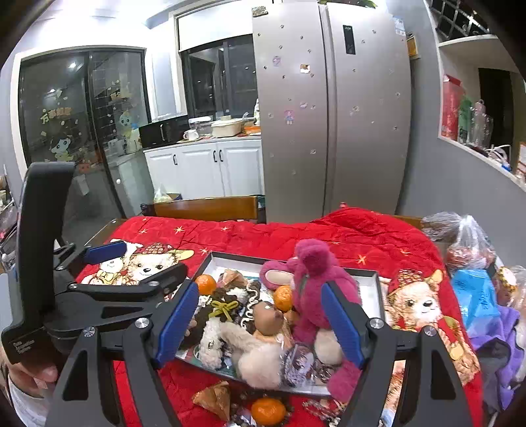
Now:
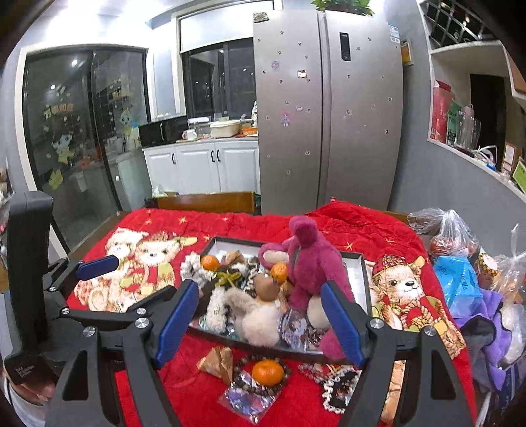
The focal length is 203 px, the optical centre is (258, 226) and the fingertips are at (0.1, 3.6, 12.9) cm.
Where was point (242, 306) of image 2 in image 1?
[238, 345]
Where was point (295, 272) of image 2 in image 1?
[302, 303]
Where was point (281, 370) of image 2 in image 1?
[283, 408]
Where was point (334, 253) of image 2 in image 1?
[348, 281]
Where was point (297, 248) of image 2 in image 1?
[305, 275]
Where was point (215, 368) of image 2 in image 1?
[210, 406]
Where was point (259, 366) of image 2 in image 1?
[259, 405]
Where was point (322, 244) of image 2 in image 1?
[334, 273]
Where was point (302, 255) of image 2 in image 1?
[310, 285]
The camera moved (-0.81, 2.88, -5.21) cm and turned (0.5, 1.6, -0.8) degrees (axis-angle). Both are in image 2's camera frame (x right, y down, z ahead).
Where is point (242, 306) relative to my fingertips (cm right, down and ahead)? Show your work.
In image 1: (238, 345)
Lens distortion: too large to triangulate
Depth ~ 24.5 cm
Right of the camera ~ -2.1 cm
Down from the camera ~ 10.3 cm
From the fingertips = (right, down, depth) - fingertips = (-2.1, 10.3, 24.5) - (0.1, 3.6, 12.9) = (-2.2, 6.7, 11.6) cm
Would the fingertips close on that exact spot? no
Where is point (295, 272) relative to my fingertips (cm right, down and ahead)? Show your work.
In image 1: (302, 303)
Lens distortion: too large to triangulate
Depth ~ 27.1 cm
Right of the camera ~ 5.1 cm
Down from the camera ~ 6.3 cm
From the fingertips = (right, down, depth) - fingertips = (5.1, 6.3, 27.1) - (0.1, 3.6, 12.9) = (5.0, 2.7, 14.2) cm
Would the fingertips close on that exact spot? no
